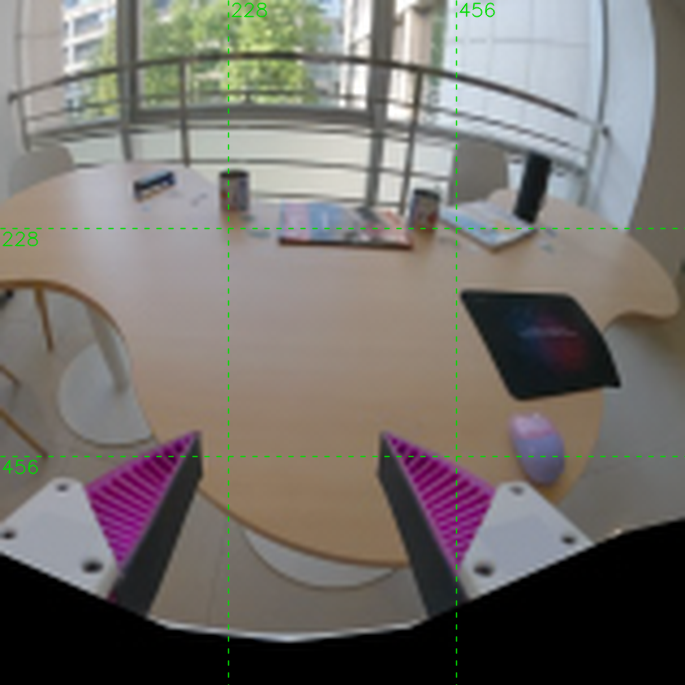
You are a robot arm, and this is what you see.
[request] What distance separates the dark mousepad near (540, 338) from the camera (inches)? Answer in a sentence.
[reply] The z-distance from the camera to the dark mousepad near (540, 338) is 22.7 inches.
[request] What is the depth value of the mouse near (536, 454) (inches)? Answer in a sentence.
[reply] Looking through the camera, the mouse near (536, 454) is about 14.9 inches away.
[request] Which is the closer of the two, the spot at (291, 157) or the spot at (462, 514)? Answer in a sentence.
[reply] Of the spot at (291, 157) and the spot at (462, 514), nearest the camera position is the spot at (462, 514).
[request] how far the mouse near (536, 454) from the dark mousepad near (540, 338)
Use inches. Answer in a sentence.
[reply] distance from the mouse near (536, 454) to the dark mousepad near (540, 338) is roughly 10.3 inches
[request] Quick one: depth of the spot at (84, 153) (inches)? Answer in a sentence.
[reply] The spot at (84, 153) appears at a camera distance of 71.7 inches.
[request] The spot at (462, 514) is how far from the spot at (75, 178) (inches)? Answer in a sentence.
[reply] The distance of the spot at (75, 178) from the spot at (462, 514) is about 55.4 inches.
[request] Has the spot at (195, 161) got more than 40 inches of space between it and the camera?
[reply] Yes
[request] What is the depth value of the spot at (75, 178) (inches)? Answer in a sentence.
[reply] The spot at (75, 178) is at a depth of 37.8 inches.
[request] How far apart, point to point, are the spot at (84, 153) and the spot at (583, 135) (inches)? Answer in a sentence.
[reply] The segment joining the spot at (84, 153) and the spot at (583, 135) has a length of 134.2 inches.
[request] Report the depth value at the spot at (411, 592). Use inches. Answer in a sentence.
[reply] The z-distance from the camera to the spot at (411, 592) is 35.5 inches.
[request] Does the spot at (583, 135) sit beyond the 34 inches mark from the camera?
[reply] Yes
